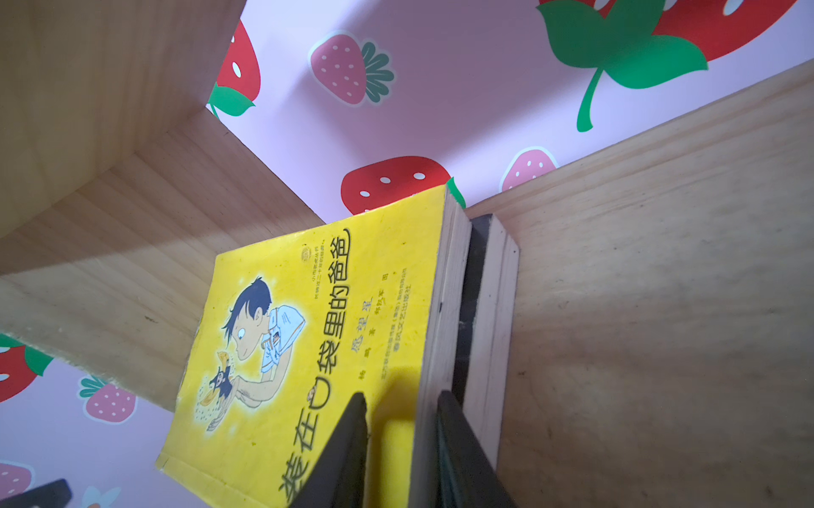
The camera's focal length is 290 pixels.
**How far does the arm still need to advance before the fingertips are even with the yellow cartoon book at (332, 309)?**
2.2 in

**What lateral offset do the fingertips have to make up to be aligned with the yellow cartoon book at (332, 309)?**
1.4 in to the left

